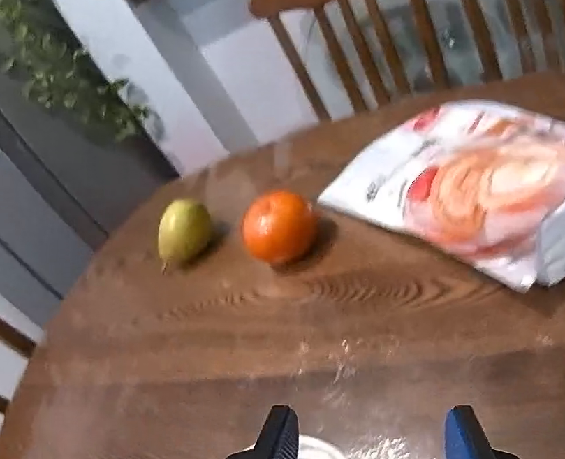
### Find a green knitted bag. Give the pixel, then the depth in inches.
not in view

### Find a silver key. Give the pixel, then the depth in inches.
no silver key visible

### Is the point at (34, 243) farther from the camera than the point at (147, 321), or is it the other way around?
point at (34, 243)

### For this photo, is the point at (53, 95) or the pear closer to the camera?
pear

### please estimate depth for the snack bag at (485, 188)
Give it in inches.
8.9

